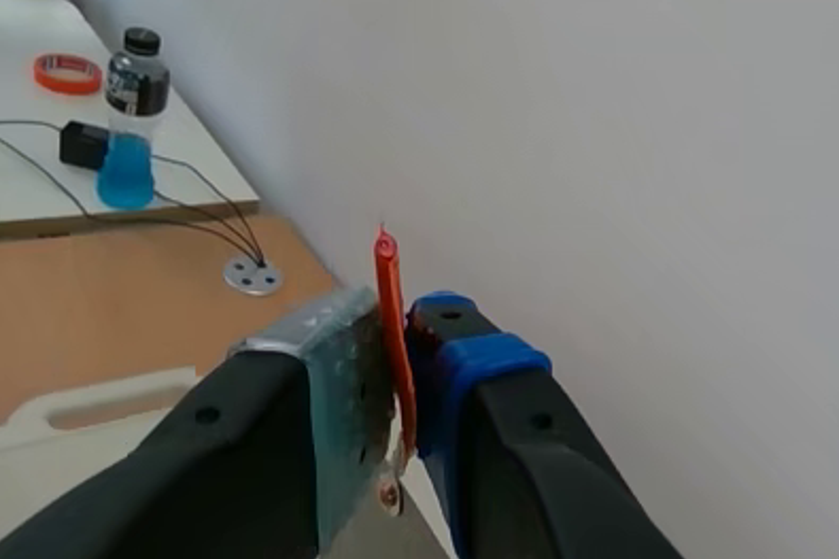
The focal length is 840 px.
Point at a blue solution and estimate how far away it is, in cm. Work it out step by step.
Pixel: (124, 185)
Endpoints: (124, 134), (124, 209)
Apparent size = 209 − 134 = 75 px
Physical size ≈ 9.3 cm
Depth = focal length × physical size ÷ apparent size = 840 × 9.3 ÷ 75 = 104.2 cm
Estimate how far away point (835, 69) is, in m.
0.578
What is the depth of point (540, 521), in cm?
7.5
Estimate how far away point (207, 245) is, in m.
1.056
